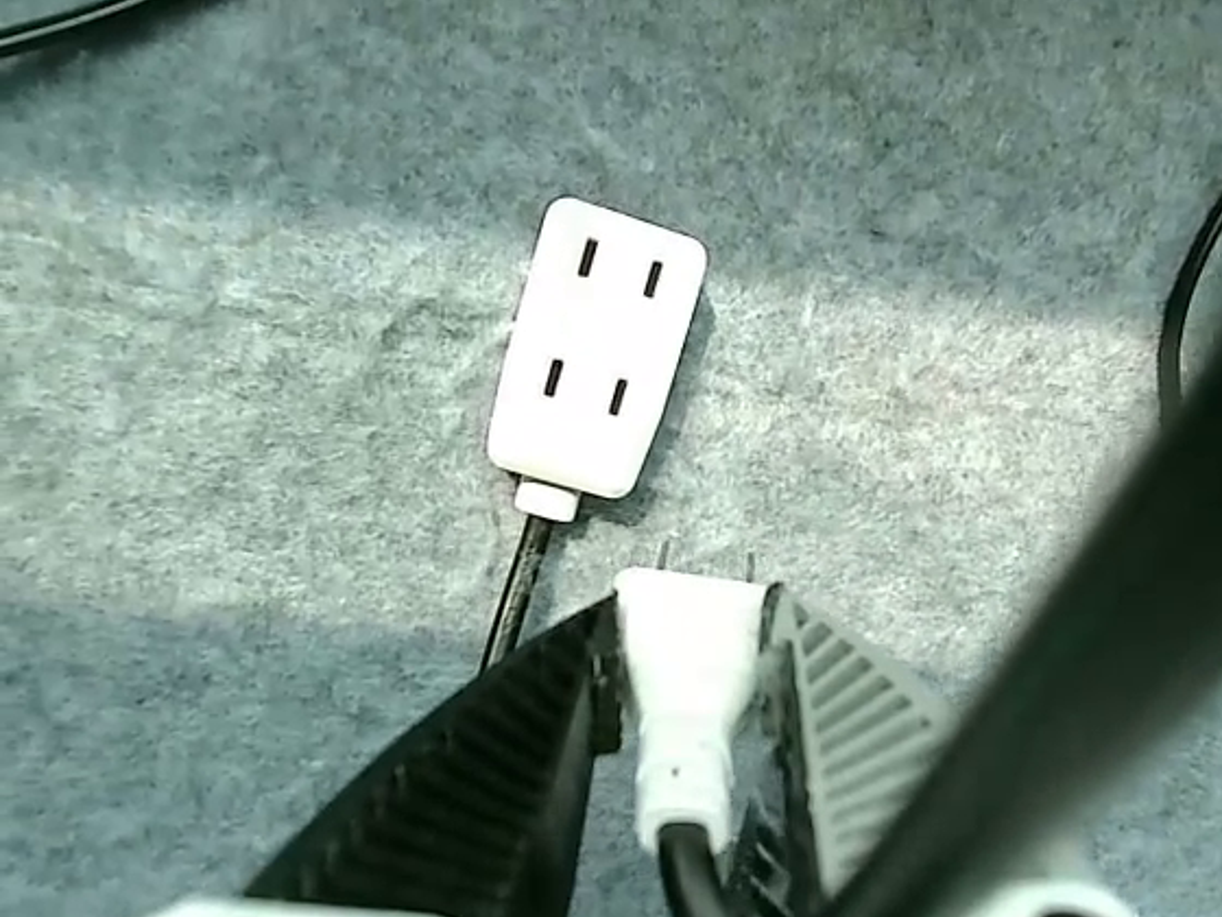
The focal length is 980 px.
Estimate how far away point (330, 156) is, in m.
0.180
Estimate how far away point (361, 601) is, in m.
0.195
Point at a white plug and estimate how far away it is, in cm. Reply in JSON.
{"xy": [695, 695], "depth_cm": 12.8}
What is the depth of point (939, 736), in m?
0.099
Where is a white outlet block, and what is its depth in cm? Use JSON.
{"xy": [596, 346], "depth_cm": 19.6}
